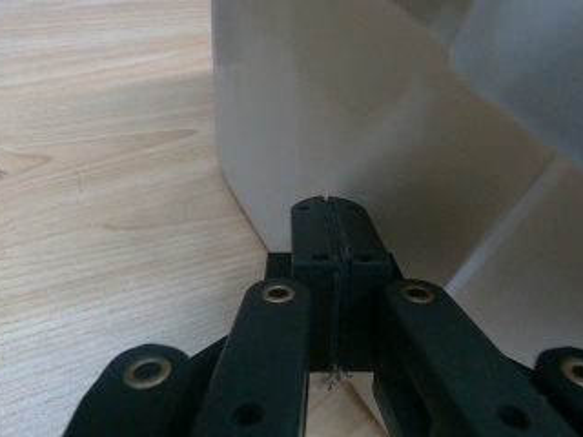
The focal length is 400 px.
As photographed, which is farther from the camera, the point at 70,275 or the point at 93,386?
the point at 70,275

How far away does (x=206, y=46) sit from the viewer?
277mm

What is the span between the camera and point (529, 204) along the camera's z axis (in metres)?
0.066

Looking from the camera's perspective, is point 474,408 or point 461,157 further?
point 461,157

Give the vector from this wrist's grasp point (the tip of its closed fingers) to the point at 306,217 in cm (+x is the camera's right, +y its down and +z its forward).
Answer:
(-0.5, -0.8, -1.5)

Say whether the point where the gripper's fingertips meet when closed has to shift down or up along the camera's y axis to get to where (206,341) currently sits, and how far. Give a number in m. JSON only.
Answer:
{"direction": "down", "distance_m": 0.037}

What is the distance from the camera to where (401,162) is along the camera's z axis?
84 millimetres

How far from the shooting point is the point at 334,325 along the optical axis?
0.269 feet

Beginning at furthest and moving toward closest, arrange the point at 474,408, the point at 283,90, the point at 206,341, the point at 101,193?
1. the point at 101,193
2. the point at 206,341
3. the point at 283,90
4. the point at 474,408

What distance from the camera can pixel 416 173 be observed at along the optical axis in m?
0.082

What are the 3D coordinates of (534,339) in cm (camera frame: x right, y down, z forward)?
(4.6, 2.3, 7.4)

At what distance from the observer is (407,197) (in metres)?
0.086

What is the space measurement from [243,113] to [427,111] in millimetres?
94

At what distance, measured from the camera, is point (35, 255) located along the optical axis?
0.156 meters

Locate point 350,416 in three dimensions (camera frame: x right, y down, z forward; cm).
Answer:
(2.0, 6.7, 13.5)

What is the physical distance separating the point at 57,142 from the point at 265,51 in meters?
0.138

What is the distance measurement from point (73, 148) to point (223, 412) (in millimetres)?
188

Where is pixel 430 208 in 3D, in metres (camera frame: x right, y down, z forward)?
(0.029, -0.002, 0.082)

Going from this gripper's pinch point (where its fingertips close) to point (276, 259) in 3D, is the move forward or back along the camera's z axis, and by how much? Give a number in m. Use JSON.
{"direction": "back", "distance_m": 0.019}

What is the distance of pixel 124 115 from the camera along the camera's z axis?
0.713 feet

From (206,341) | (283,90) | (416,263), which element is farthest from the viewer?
(206,341)

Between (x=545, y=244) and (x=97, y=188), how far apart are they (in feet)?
0.581

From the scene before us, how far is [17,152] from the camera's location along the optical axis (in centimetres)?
18.9

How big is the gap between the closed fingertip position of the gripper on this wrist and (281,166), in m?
0.037

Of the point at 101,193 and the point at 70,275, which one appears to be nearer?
the point at 70,275

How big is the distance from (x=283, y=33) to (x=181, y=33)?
218 millimetres

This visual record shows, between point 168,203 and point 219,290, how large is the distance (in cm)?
5.2
